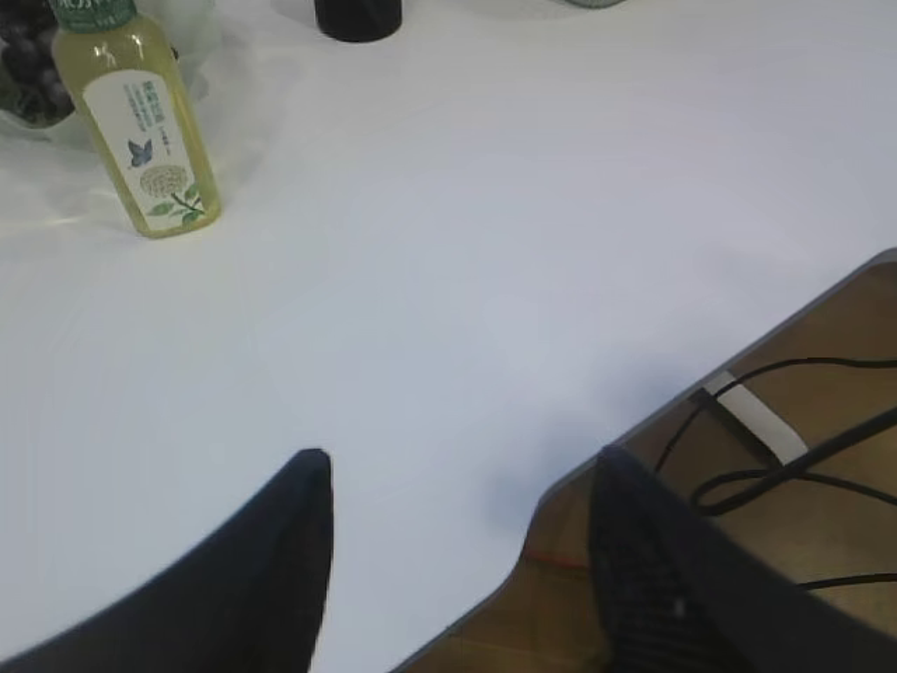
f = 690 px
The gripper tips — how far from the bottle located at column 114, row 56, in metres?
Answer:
0.357
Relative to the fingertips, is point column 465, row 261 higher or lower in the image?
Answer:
higher
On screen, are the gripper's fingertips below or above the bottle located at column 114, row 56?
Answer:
below
